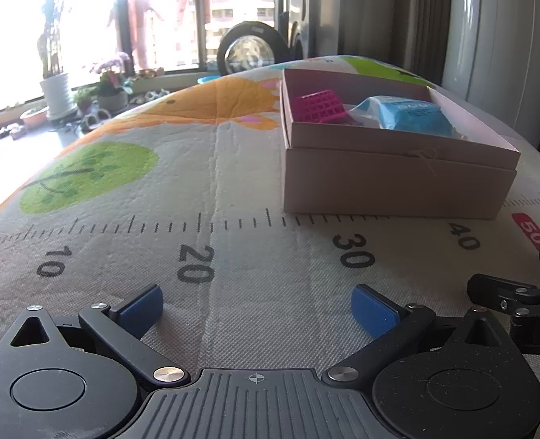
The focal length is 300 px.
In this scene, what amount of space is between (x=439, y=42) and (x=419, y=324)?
0.858 metres

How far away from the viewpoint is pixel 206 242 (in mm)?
190

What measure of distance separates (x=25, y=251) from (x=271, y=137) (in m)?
0.268

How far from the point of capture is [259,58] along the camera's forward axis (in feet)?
5.134

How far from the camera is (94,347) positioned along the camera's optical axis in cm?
8.1

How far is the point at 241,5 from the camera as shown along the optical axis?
197.5 centimetres

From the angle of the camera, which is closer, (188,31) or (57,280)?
(57,280)

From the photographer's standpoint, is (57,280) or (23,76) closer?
(57,280)

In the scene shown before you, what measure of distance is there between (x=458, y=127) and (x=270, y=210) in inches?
8.85

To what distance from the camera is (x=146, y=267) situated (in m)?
0.168

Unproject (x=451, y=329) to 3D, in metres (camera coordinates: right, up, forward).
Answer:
(0.062, -0.037, 0.082)

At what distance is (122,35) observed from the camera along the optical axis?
2.010 meters

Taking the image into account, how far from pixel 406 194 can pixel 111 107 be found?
2397 millimetres

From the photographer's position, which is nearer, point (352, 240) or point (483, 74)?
point (352, 240)

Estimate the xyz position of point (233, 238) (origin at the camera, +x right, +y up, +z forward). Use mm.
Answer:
(-24, -12, 194)

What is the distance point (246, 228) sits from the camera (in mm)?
202

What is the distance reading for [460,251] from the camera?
0.611 ft

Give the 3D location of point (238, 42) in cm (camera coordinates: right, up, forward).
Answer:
(-17.7, 105.5, 153.8)

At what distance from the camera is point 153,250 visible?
7.11 inches

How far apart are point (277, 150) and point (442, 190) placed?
0.165 meters

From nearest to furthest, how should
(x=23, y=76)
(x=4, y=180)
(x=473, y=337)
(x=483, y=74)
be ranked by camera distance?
1. (x=473, y=337)
2. (x=483, y=74)
3. (x=4, y=180)
4. (x=23, y=76)

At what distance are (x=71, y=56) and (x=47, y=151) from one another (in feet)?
3.747

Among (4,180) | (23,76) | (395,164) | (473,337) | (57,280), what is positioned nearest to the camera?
(473,337)
